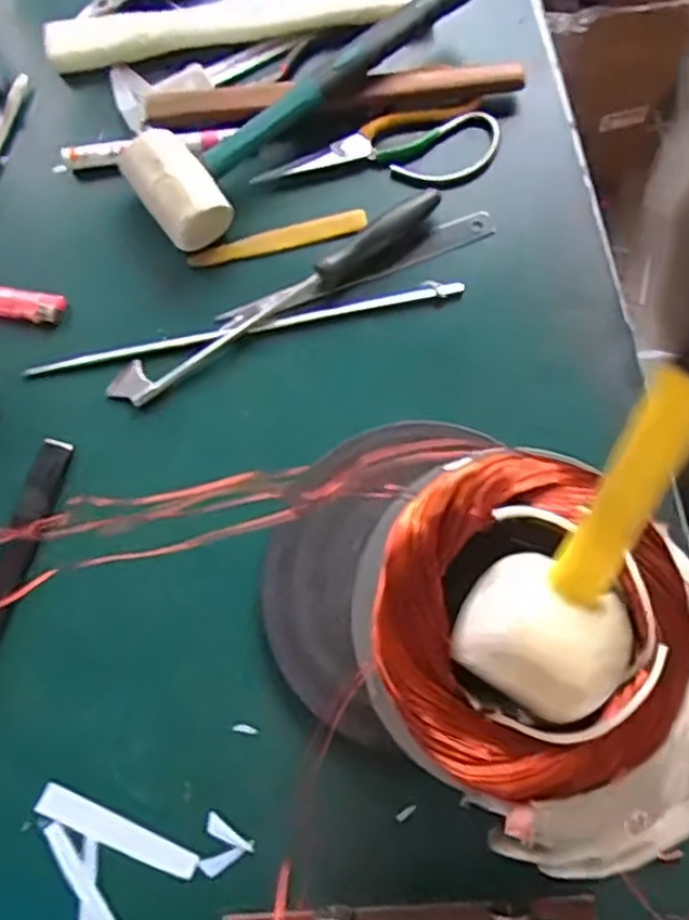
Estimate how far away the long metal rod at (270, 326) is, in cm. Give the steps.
Edges: (24, 371), (464, 285)
Physical span across the view ~ 30.9 cm
Apparent span = sqrt((464 - 24)**2 + (371 - 285)**2) = 448 px
Focal length ~ 760 px
Depth = focal length * physical span / apparent span = 760 * 30.9 / 448 = 52.4 cm
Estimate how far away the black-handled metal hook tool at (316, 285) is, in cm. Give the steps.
Edges: (109, 398), (440, 199)
Physical span across the view ~ 26.5 cm
Apparent span = sqrt((440 - 109)**2 + (398 - 199)**2) = 386 px
Depth = focal length * physical span / apparent span = 760 * 26.5 / 386 = 52.2 cm
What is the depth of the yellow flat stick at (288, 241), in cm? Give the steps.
Edges: (188, 263), (367, 218)
Physical span across the view ~ 13.3 cm
Apparent span = sqrt((367 - 188)**2 + (263 - 218)**2) = 185 px
Depth = focal length * physical span / apparent span = 760 * 13.3 / 185 = 54.6 cm
